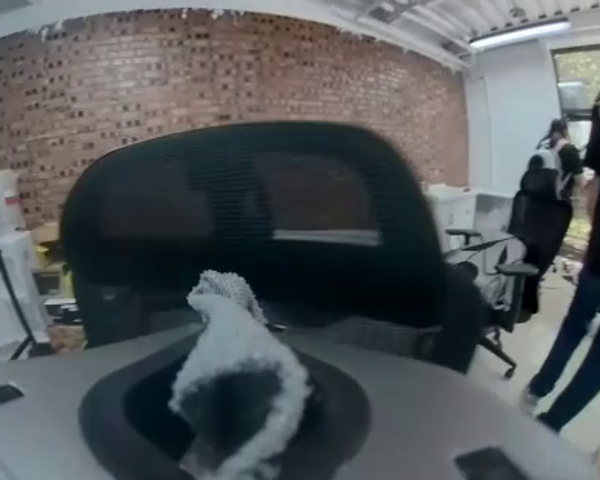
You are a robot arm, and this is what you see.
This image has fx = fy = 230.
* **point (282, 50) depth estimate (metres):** 1.49
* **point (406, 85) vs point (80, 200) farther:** point (406, 85)
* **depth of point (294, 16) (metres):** 1.45
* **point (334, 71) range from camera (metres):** 1.76
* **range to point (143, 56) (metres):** 1.02
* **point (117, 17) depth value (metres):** 0.81
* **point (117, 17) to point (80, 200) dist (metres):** 1.93
